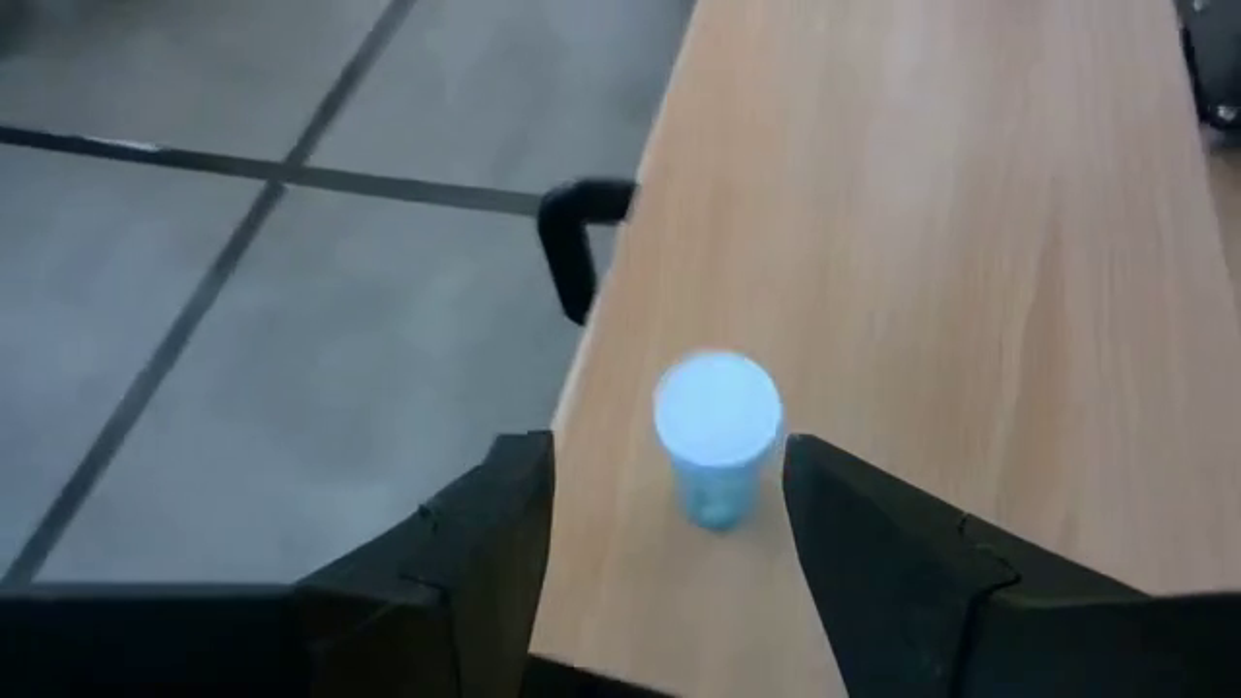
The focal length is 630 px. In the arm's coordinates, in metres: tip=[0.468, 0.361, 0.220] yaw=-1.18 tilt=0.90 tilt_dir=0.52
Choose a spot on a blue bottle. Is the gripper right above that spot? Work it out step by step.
Blue bottle: at (716, 437)
Going straight down, the gripper lands at: (707, 569)
Error right in the image ≈ 0.006 m
Error up in the image ≈ 0.012 m
Image right, in the arm's axes = (cos(yaw), sin(yaw)) = (cos(-1.18), sin(-1.18)) = (0.381, -0.925)
Image up, in the arm's axes = (-sin(yaw), cos(yaw)) = (0.925, 0.381)
Move = error right * image right + error up * image up = 0.006 * (0.381, -0.925) + 0.012 * (0.925, 0.381) = (0.013, -0.001) m
New position = tip + move = (0.468, 0.361) + (0.013, -0.001) = (0.481, 0.360) m
Length of the move = sqrt(0.013^2 + (-0.001)^2) = 0.013 m
Lined up (within 0.02 m)? 0.013 < 0.02, so yes
